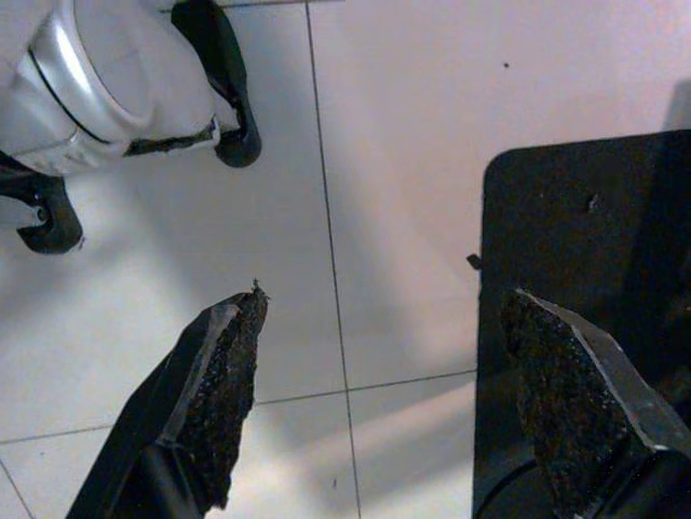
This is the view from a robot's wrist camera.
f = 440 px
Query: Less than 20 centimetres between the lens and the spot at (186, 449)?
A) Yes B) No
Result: A)
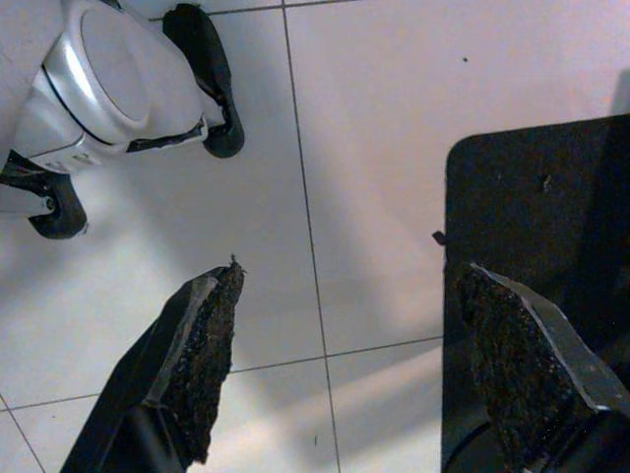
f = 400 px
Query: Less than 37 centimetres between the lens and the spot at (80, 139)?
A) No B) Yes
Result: B)
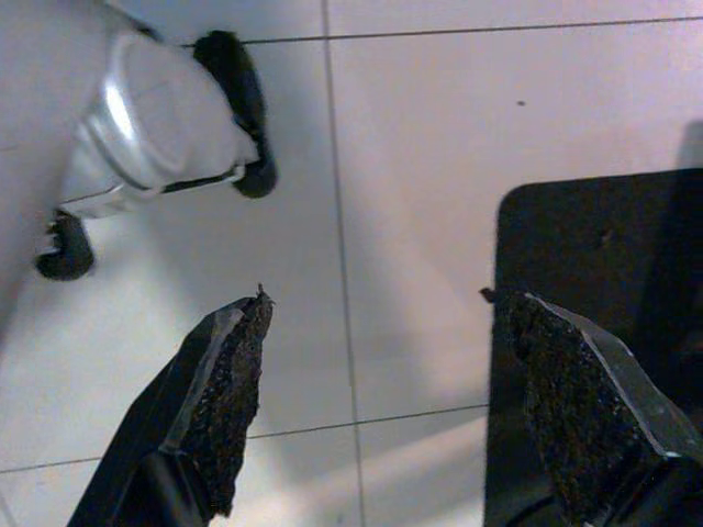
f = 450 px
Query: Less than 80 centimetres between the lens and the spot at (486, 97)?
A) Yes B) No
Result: A)
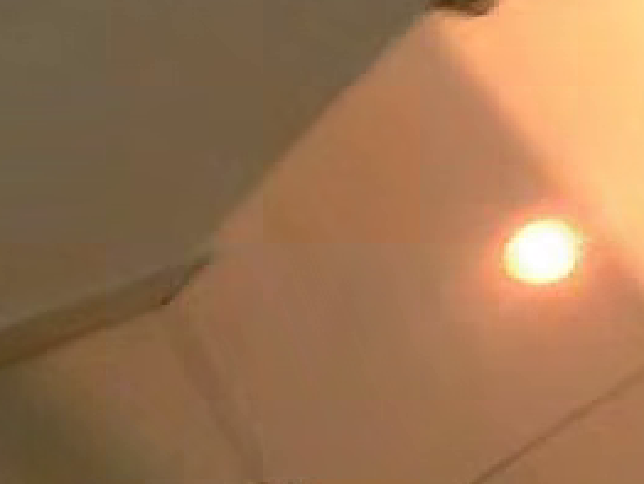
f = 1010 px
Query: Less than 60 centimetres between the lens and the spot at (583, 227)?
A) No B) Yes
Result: A)
